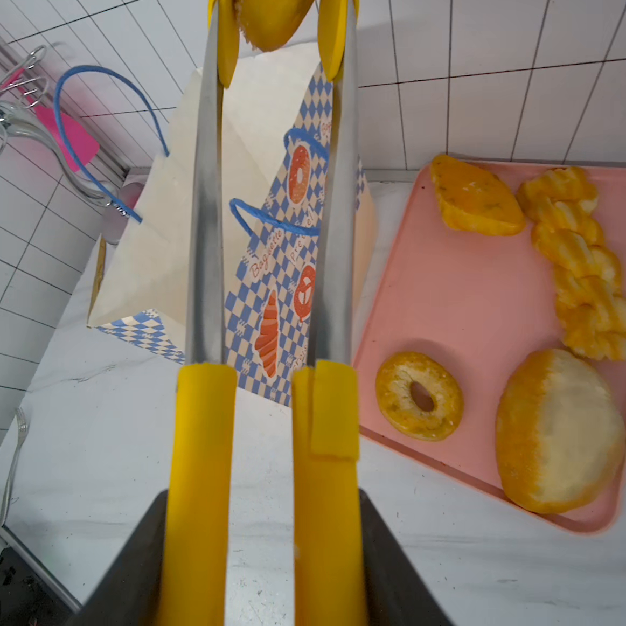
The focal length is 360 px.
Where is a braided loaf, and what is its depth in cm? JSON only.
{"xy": [604, 324], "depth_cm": 36.7}
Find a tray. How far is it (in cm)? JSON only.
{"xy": [464, 294], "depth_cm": 45.4}
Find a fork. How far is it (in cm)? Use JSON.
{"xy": [19, 416], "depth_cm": 73.3}
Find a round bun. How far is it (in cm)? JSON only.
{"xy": [557, 425], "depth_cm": 32.3}
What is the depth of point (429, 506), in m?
0.398
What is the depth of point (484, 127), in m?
0.461
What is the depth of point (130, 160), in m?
0.881
